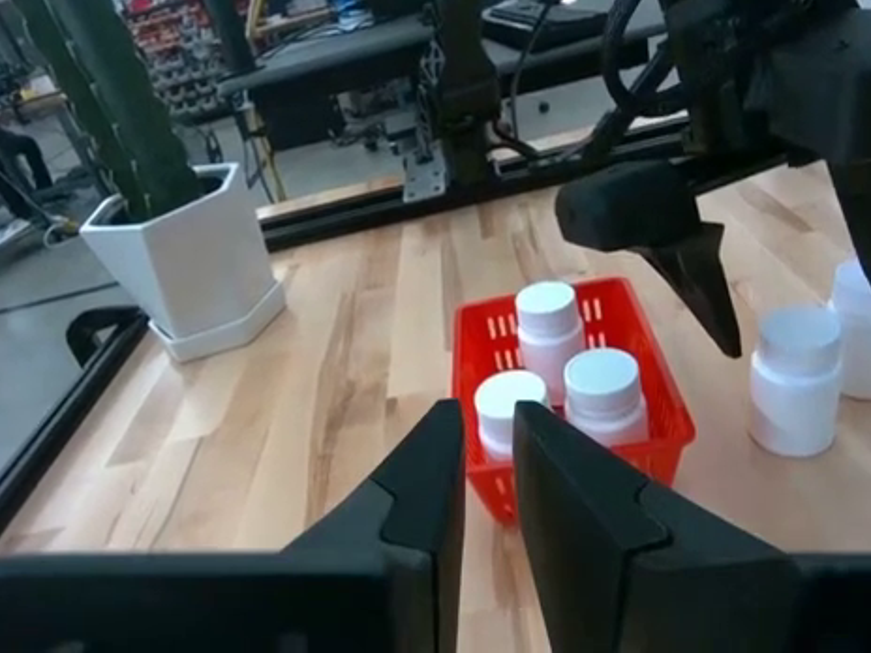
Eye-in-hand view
Prompt: Need to know how long the pill bottle is before moving on. Report lengths in m. Roughly is fine.
Response: About 0.08 metres

Prompt: How far apart, point to point, are the basket @ (x=657, y=383) and the pill bottle @ (x=798, y=378)? Report lengths in m. Roughly is fine.
Response: About 0.06 metres

Prompt: How far back from the lens is the basket? Report lengths in m. Roughly is fine.
Response: About 0.31 metres

